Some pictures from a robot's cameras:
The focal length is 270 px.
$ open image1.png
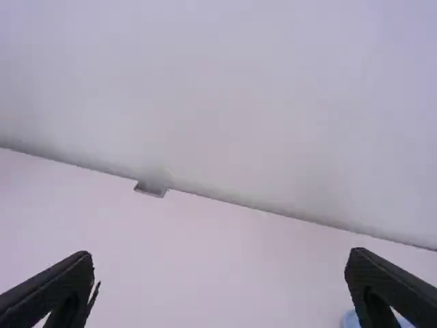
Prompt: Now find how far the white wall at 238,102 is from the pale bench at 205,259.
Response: About 10.3in

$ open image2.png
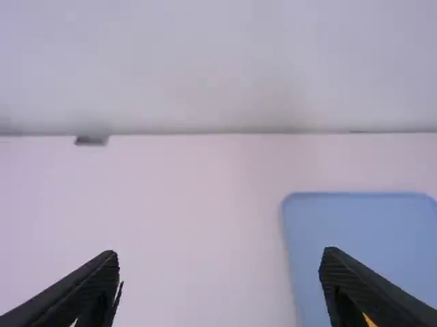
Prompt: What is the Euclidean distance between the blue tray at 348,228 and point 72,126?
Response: About 22.4in

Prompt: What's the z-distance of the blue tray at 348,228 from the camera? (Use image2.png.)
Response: About 16.6in

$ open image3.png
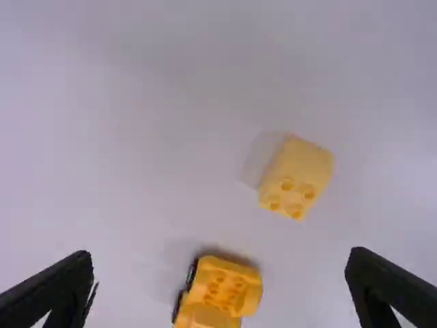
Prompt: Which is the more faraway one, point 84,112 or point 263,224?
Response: Point 263,224

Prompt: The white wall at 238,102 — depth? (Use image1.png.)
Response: About 17.3in

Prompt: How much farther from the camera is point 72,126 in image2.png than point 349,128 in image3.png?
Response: 15.6in

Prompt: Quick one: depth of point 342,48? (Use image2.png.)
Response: About 17.7in

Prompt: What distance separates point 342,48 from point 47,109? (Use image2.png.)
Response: About 22.3in

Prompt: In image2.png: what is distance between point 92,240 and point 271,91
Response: About 15.9in

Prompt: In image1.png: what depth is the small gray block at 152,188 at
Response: About 22.0in

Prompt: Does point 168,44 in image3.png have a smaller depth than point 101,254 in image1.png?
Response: Yes

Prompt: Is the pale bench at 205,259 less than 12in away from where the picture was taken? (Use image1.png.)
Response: No

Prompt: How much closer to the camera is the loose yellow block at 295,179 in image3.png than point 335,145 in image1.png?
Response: 10.9in

